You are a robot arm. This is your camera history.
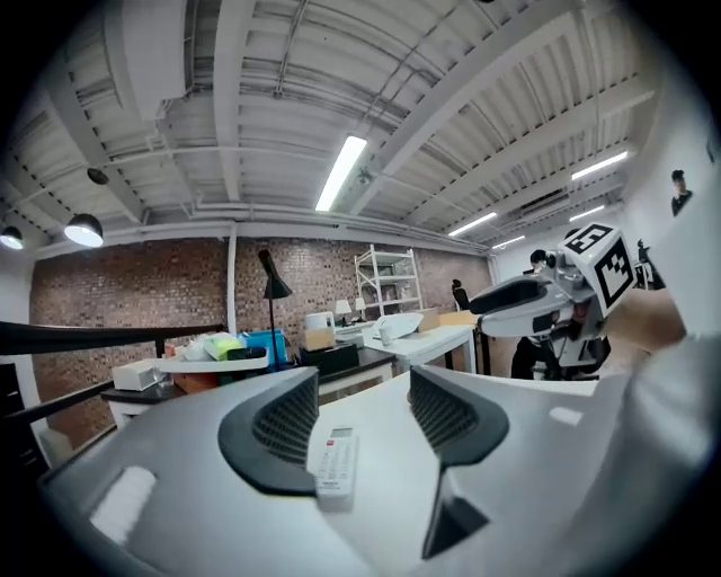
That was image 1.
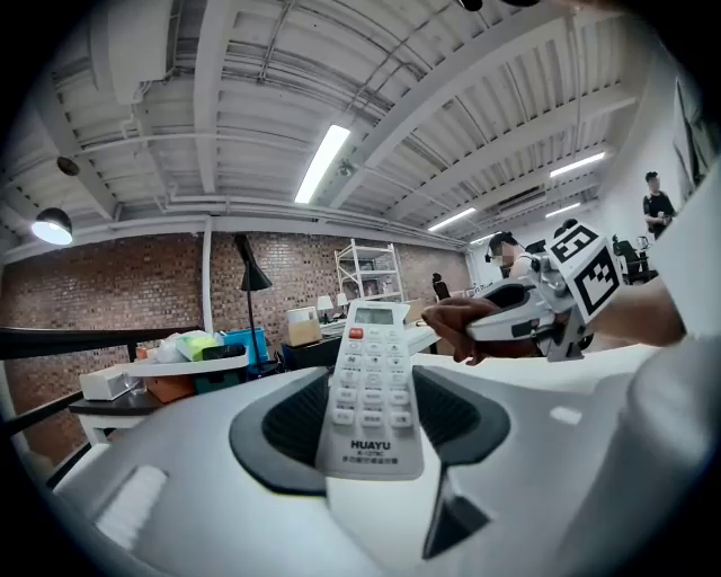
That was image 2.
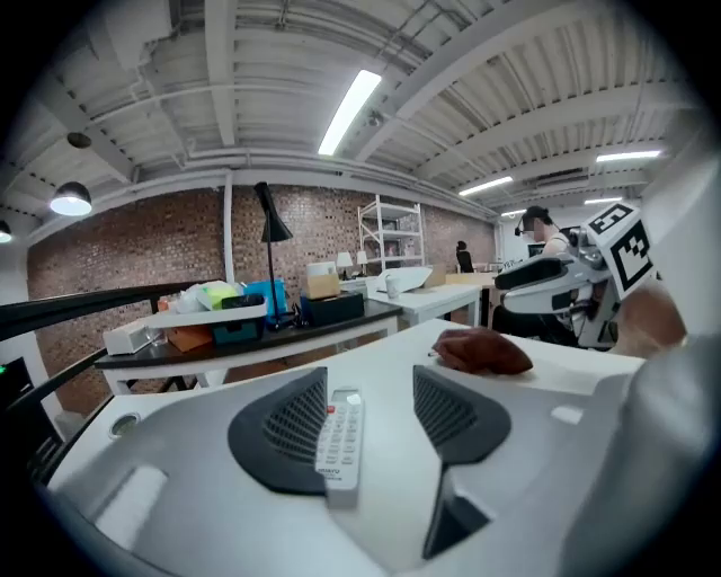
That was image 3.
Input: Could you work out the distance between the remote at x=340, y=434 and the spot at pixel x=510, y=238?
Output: 7.34m
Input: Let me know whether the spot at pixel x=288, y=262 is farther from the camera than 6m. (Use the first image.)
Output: no
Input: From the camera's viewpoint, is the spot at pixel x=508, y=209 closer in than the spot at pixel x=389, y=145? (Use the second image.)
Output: no
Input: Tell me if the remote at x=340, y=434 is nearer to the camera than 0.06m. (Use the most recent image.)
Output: no
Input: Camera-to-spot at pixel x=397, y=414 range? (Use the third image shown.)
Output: 0.18m
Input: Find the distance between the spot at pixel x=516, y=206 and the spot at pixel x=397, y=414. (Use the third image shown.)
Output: 7.12m
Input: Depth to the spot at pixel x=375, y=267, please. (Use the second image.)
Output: 3.73m
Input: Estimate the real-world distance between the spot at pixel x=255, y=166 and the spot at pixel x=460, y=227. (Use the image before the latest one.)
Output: 5.51m
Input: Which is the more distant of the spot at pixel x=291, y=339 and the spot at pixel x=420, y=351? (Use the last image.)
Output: the spot at pixel x=291, y=339
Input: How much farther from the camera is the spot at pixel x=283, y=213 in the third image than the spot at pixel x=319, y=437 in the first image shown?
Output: 2.16m
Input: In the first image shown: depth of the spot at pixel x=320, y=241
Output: 3.03m
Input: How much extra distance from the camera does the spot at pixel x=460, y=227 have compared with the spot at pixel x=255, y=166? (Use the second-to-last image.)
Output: 3.12m
